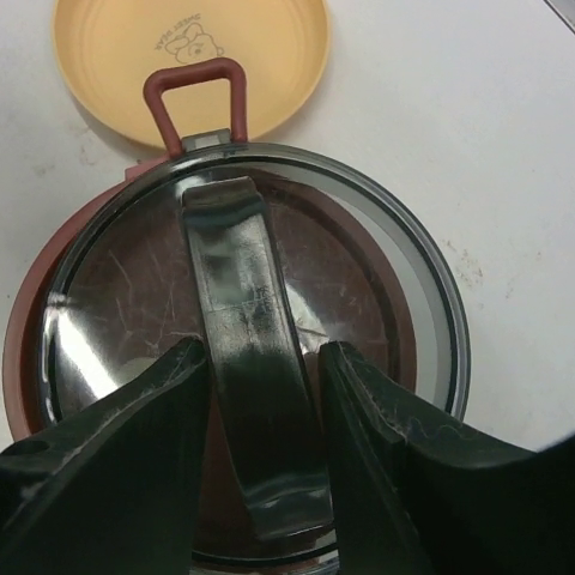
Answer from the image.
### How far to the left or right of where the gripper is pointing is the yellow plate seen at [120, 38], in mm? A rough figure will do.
Left 112 mm.

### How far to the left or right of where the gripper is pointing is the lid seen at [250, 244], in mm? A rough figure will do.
Left 3 mm.

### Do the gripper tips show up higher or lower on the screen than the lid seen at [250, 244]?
Lower.

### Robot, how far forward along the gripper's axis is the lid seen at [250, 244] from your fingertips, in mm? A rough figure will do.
~15 mm.

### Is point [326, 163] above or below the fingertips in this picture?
Above.

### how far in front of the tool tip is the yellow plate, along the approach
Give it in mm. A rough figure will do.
~313 mm.

